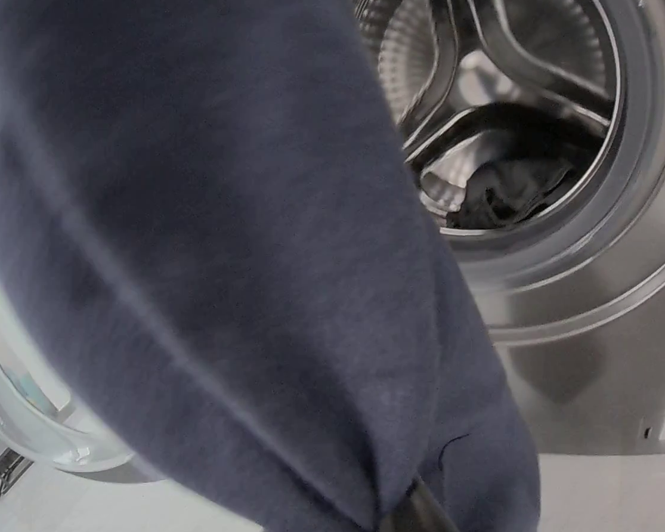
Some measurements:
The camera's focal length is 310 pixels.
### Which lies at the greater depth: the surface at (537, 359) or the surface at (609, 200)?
the surface at (537, 359)

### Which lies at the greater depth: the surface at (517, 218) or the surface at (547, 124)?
the surface at (547, 124)

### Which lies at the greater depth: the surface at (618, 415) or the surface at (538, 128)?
the surface at (538, 128)

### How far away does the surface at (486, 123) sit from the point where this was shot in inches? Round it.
17 in

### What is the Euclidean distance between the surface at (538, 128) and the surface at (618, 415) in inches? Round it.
16 in

